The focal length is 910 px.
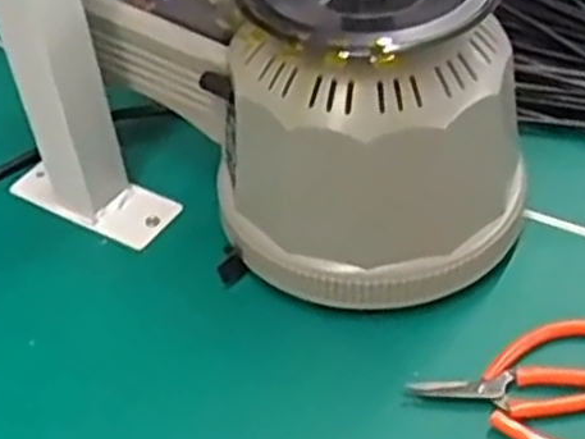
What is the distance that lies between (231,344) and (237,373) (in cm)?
1.6

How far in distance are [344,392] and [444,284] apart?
7.2 cm

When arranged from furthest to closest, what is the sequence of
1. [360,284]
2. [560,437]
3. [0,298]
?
[0,298] > [360,284] > [560,437]

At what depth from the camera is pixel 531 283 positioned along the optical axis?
46.6 cm

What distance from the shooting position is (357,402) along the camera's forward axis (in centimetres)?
41.9

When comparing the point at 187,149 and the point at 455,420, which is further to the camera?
the point at 187,149

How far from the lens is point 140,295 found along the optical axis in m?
0.477

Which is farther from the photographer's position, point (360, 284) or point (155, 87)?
point (155, 87)

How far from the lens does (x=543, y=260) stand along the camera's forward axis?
1.562 feet

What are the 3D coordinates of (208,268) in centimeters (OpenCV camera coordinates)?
(-4.4, 2.5, 47.8)

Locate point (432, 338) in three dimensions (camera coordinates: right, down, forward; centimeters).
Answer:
(6.8, 5.8, 44.0)

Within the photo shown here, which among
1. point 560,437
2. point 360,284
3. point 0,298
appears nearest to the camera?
point 560,437

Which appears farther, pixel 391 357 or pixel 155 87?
pixel 155 87

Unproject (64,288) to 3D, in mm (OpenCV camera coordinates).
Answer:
(-120, 36, 487)

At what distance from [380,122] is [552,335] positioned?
5.32 inches

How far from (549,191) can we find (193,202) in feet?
0.693

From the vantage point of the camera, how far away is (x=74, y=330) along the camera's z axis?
0.465 metres

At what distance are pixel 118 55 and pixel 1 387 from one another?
181 millimetres

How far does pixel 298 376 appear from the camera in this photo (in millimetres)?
429

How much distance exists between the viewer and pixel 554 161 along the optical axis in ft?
1.763

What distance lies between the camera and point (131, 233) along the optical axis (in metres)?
0.508

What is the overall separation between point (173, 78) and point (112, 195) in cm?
8.4

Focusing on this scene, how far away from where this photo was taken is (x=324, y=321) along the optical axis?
447mm
